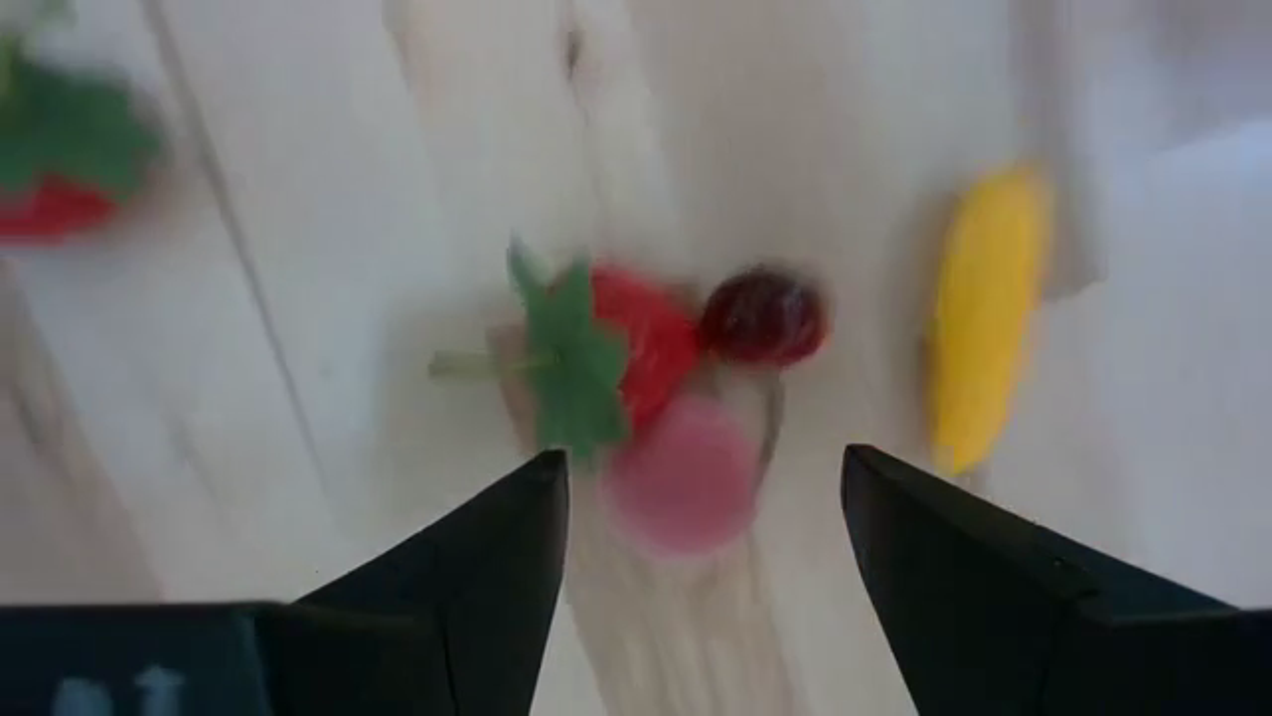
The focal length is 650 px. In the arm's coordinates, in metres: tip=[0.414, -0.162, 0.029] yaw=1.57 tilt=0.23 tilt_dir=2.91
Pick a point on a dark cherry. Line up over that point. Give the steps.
Dark cherry: at (766, 321)
Where the gripper would land: (692, 455)
Error right in the picture ~ 0.013 m
Error up in the picture ~ 0.025 m
Picture right, in the arm's axes = (cos(yaw), sin(yaw)) = (cos(1.57), sin(1.57)) = (0.001, 1.000)
Picture up, in the arm's axes = (-sin(yaw), cos(yaw)) = (-1.000, 0.001)
Move = error right * picture right + error up * picture up = 0.013 * (0.001, 1.000) + 0.025 * (-1.000, 0.001) = (-0.025, 0.013) m
Goal = tip + move = (0.414, -0.162) + (-0.025, 0.013) = (0.389, -0.149) m
Distance to move = sqrt((-0.025)**2 + 0.013**2) = 0.028 m
Lined up before moving (within 0.02 m)? 0.028 >= 0.02, so no
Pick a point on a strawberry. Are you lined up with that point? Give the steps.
Strawberry: at (607, 366)
Where the gripper would land: (692, 455)
Error right in the picture ~ -0.016 m
Error up in the picture ~ 0.019 m
Picture right, in the arm's axes = (cos(yaw), sin(yaw)) = (cos(1.57), sin(1.57)) = (0.001, 1.000)
Picture up, in the arm's axes = (-sin(yaw), cos(yaw)) = (-1.000, 0.001)
Move = error right * picture right + error up * picture up = -0.016 * (0.001, 1.000) + 0.019 * (-1.000, 0.001) = (-0.019, -0.016) m
Goal = tip + move = (0.414, -0.162) + (-0.019, -0.016) = (0.395, -0.178) m
Distance to move = sqrt((-0.019)**2 + (-0.016)**2) = 0.025 m
Lined up (within 0.02 m)? 0.025 >= 0.02, so no
